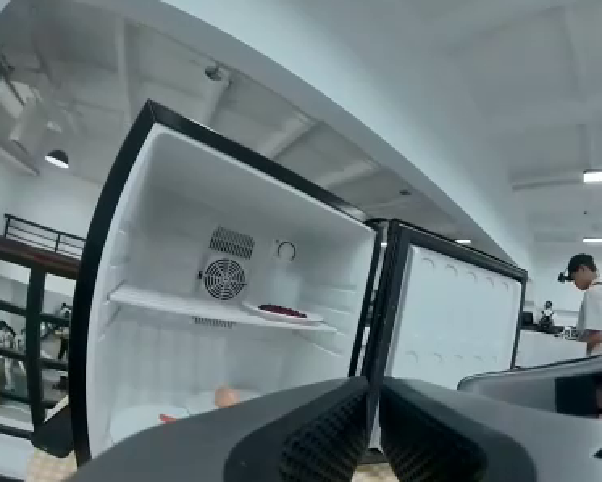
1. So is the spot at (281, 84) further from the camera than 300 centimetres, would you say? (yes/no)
no
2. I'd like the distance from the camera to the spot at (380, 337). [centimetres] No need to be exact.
around 36 centimetres
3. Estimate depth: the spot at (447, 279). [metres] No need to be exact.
around 0.40 metres
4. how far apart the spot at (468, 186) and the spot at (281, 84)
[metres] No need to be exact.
around 2.19 metres
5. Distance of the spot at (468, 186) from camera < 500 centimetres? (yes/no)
yes
